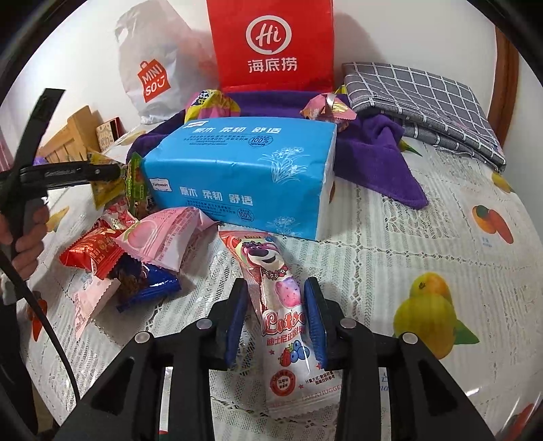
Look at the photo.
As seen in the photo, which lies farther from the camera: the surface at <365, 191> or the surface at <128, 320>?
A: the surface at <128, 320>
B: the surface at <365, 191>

B: the surface at <365, 191>

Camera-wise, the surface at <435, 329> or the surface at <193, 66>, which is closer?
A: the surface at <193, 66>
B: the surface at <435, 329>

B: the surface at <435, 329>

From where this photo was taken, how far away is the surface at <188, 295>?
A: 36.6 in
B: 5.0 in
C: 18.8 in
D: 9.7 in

B: 5.0 in

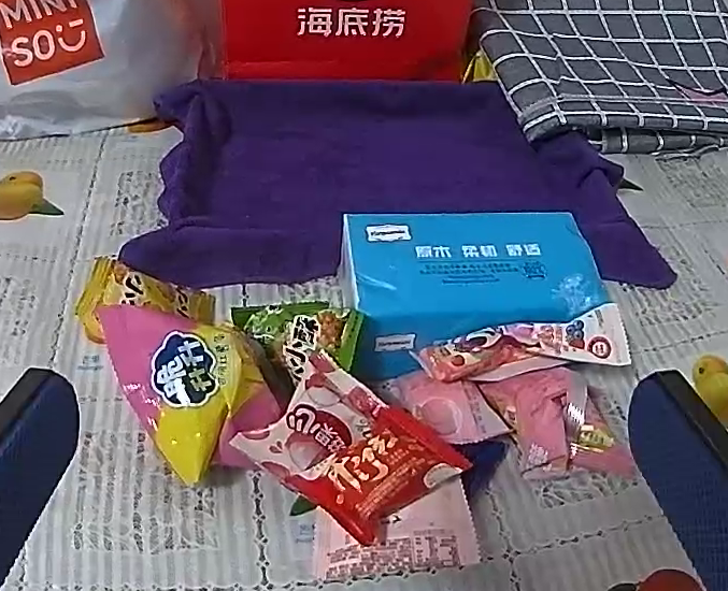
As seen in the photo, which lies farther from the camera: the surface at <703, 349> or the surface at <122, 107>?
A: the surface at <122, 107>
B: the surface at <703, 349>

A: the surface at <122, 107>

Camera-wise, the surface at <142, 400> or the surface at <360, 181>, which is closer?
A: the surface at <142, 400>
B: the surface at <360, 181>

A: the surface at <142, 400>

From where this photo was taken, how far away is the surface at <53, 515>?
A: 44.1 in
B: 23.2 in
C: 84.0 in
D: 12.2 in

D: 12.2 in

